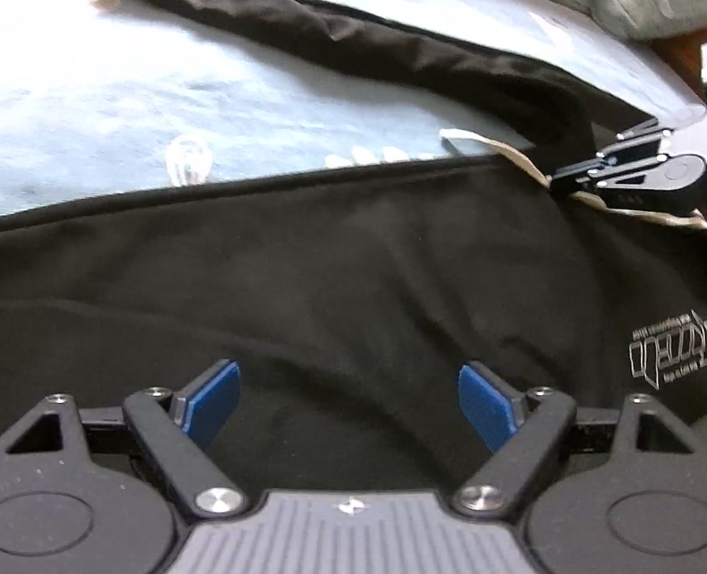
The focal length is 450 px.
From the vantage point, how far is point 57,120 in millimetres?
240

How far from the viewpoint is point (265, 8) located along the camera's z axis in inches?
13.48

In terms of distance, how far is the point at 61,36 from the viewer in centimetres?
29.3

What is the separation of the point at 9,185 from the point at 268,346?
0.185 metres

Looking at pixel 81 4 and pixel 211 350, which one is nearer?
pixel 211 350

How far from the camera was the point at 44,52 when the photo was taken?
27.5 centimetres

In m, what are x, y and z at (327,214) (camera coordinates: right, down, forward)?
(-0.015, -0.041, 0.253)

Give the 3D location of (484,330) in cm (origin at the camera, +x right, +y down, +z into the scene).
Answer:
(7.1, 2.4, 23.8)

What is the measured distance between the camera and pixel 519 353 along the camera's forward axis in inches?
9.28

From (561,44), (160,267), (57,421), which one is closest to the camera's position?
(57,421)

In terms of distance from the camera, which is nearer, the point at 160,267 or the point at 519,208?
the point at 160,267

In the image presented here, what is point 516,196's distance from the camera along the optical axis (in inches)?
12.23

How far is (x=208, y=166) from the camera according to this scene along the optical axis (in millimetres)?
253

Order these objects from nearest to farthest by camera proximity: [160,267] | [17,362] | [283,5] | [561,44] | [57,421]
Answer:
[57,421]
[17,362]
[160,267]
[283,5]
[561,44]

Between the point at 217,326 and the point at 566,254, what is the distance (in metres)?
0.235

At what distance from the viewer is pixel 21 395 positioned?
15.2cm

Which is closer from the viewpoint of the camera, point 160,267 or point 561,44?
point 160,267

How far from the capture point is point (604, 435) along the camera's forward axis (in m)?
0.086

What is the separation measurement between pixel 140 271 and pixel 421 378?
146 millimetres

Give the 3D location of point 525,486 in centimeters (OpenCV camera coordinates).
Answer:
(2.8, 3.3, 6.5)

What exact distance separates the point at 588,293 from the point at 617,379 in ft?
0.207

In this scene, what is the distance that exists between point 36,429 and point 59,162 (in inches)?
8.33

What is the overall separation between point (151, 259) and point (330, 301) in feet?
0.302
